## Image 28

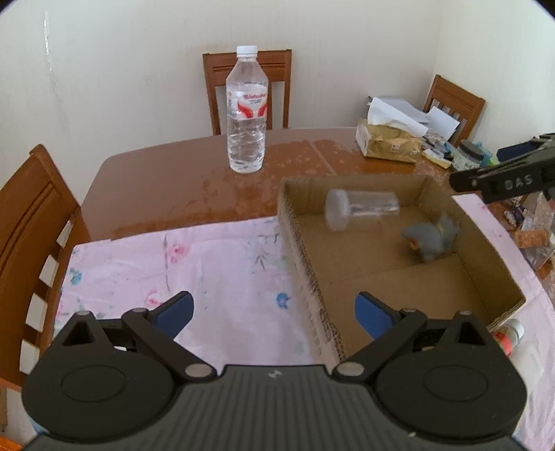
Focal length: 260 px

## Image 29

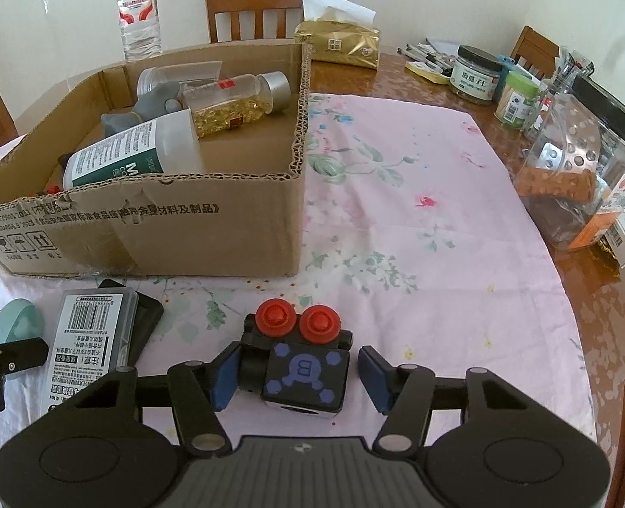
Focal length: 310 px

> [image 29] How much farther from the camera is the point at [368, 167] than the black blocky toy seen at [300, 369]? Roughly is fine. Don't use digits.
one hundred thirty-six millimetres
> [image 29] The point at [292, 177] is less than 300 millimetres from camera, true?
yes
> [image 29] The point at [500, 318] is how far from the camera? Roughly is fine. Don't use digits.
one hundred seventy-seven millimetres
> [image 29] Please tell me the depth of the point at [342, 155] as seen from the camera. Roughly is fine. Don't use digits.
two hundred sixty-six millimetres
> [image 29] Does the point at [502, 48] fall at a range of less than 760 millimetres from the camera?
no
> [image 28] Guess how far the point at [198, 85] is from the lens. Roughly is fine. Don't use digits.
nine hundred seventy-six millimetres
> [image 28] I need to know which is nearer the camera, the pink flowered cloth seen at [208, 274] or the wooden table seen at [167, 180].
the pink flowered cloth
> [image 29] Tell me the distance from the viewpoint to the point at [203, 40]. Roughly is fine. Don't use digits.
nine hundred seventy millimetres
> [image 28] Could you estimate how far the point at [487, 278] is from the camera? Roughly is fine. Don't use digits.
two hundred forty-five millimetres
